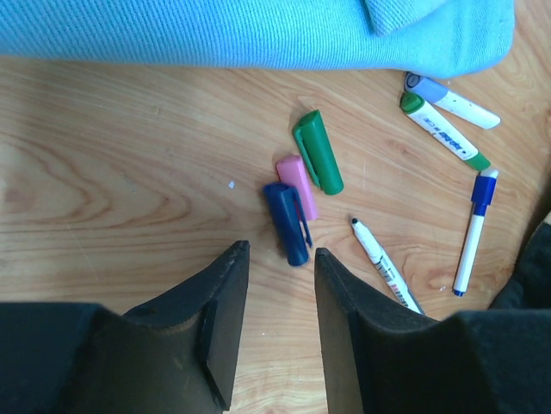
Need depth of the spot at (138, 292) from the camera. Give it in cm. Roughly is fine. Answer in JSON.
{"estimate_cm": 13}

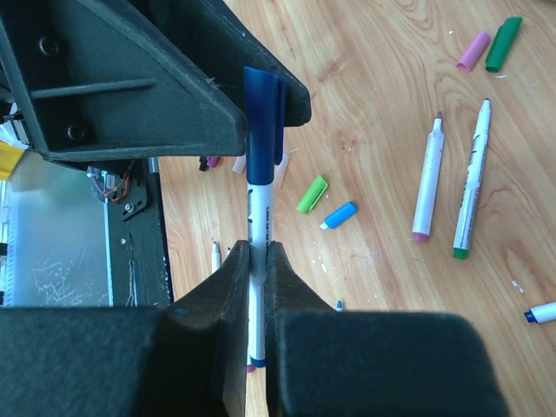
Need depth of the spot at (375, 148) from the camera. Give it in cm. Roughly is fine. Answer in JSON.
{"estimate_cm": 32}

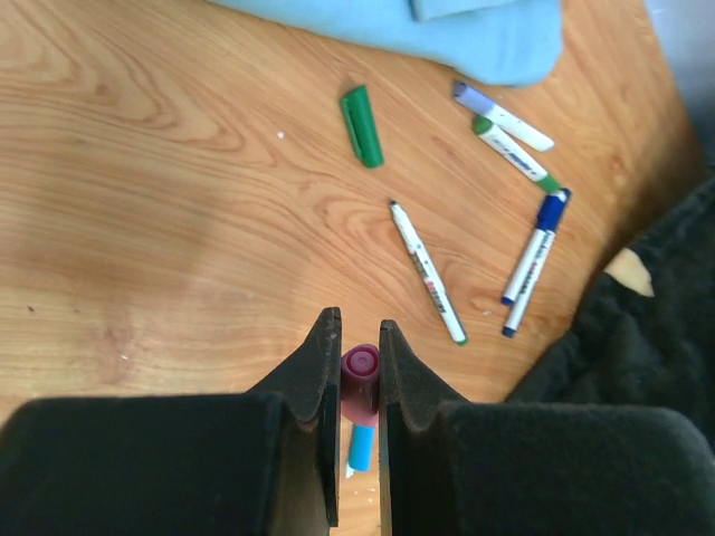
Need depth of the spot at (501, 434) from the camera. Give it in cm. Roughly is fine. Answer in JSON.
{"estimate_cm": 3}

